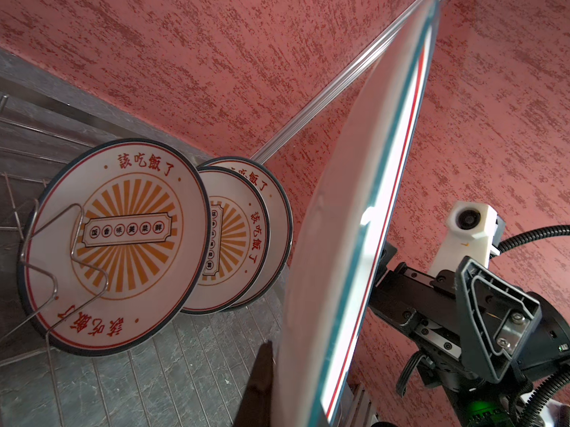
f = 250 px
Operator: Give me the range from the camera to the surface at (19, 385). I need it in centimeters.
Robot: 19.1 cm
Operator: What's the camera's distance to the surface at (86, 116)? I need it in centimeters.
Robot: 41.6 cm
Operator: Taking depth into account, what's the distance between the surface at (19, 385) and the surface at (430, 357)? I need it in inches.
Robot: 13.6 in
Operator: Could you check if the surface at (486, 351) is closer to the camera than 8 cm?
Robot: no
